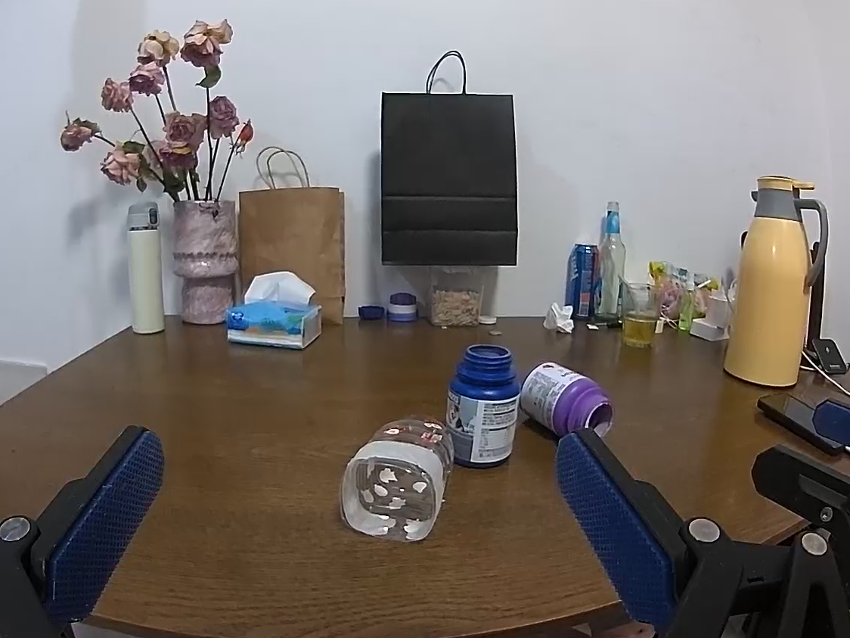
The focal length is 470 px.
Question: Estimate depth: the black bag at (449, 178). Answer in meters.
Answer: 0.809 meters, roughly.

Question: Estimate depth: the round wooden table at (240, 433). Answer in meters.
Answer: 0.427 meters, roughly.

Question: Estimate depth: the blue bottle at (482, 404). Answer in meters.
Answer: 0.359 meters, roughly.

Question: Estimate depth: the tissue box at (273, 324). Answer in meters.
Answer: 0.720 meters, roughly.

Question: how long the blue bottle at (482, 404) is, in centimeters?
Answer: Somewhere around 10.5 centimeters.

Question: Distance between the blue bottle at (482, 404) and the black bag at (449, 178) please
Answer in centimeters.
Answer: Roughly 54.3 centimeters in a straight line.

